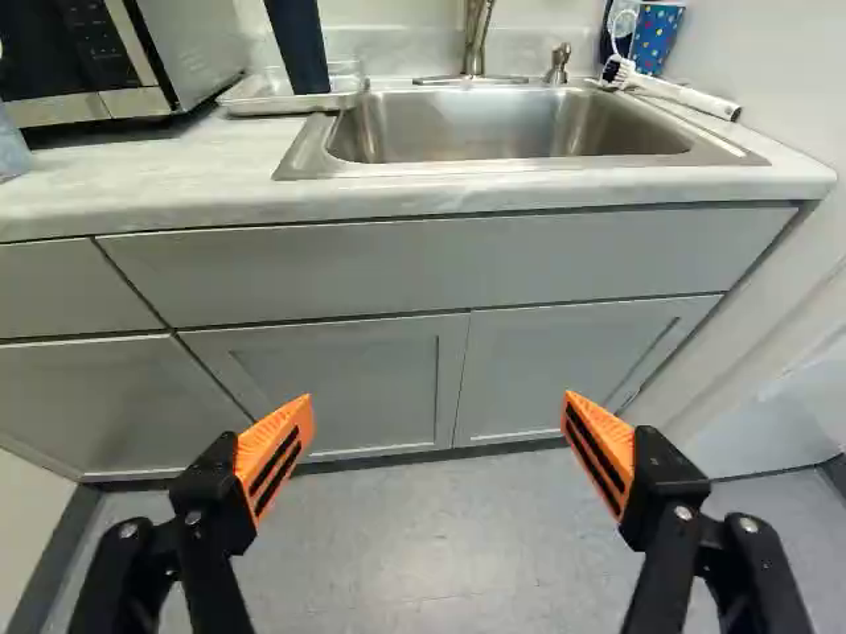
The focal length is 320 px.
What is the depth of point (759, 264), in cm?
50.1
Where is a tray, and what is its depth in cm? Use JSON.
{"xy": [245, 95], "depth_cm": 51.7}
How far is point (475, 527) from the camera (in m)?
0.840
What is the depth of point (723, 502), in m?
0.895
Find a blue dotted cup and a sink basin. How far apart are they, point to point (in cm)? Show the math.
Blue dotted cup: at (658, 19), depth ~ 61.3 cm
Sink basin: at (415, 131), depth ~ 69.2 cm
Difference in the image plane ~ 52.9 cm
Depth difference = 69.2 - 61.3 = 7.9 cm
Straight-line distance = sqrt(difference in the image plane**2 + depth difference**2) = sqrt(52.9**2 + 7.9**2) = 53.5 cm
